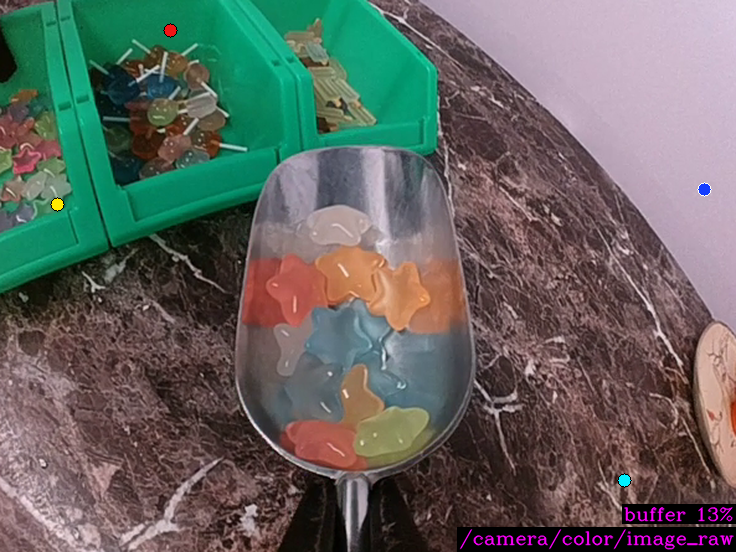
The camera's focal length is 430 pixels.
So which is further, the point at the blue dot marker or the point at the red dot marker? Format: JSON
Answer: {"estimate": "point at the blue dot marker"}
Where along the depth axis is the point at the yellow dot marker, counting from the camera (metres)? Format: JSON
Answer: {"estimate_m": 0.207}
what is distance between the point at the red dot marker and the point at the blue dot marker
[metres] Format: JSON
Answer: {"estimate_m": 0.595}
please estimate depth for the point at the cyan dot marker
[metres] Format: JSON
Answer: {"estimate_m": 0.282}
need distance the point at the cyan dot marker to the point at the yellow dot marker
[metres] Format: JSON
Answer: {"estimate_m": 0.461}
